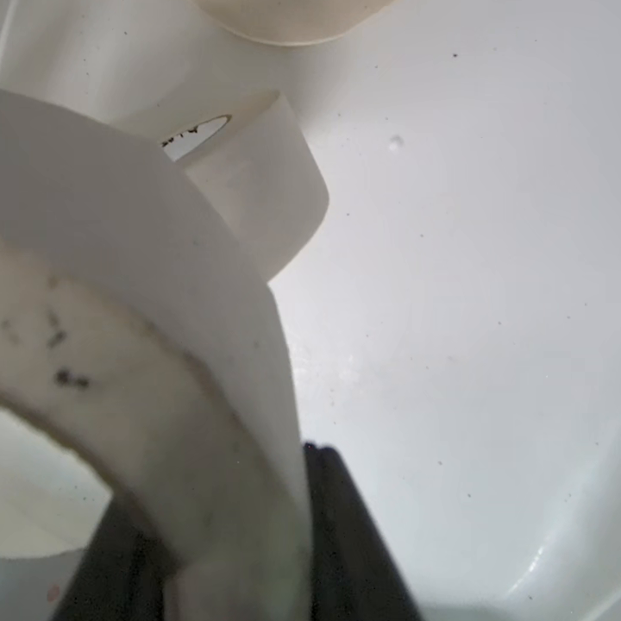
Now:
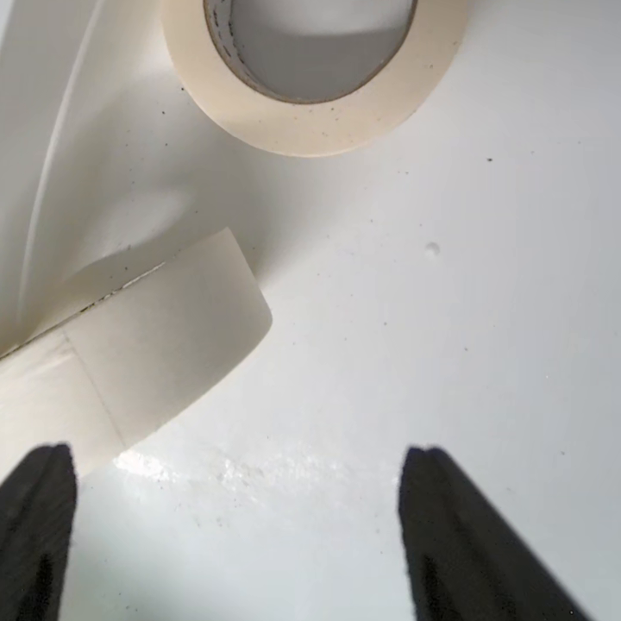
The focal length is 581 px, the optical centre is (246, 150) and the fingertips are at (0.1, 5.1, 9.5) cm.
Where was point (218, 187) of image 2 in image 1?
[184, 78]
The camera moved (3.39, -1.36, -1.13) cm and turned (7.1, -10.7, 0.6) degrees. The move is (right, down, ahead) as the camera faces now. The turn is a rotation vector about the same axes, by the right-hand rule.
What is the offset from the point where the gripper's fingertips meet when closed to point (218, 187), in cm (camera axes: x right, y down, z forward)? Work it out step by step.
Match in image 1: (184, 78)
Lens distortion: small
With the camera's turn undone = (184, 78) rotated by (-7.1, 10.7, -0.6) degrees = (293, 151)
Shift in x = 293 - 218 = 75 px
Pixels from centre = 293 - 246 = 47 px
Depth = (focal length * move right - pixels from centre * move ahead) / shift = (581 * 3.39 - 47 * (-1.13)) / 75 = (1969.59 - (-53.11)) / 75 = 2022.7 / 75 = 27.0 cm
Right of the camera = (x - centre x) * depth / focal length = (218 - 246) * 27.0 / 581 = -1.3 cm
Down from the camera = (y - centre y) * depth / focal length = (187 - 150) * 27.0 / 581 = 1.7 cm
Offset = (right, down, depth) - fingertips = (-1.3, 1.7, 27.0) - (0.1, 5.1, 9.5) = (-1.4, -3.4, 17.5) cm
Between the fingers? no
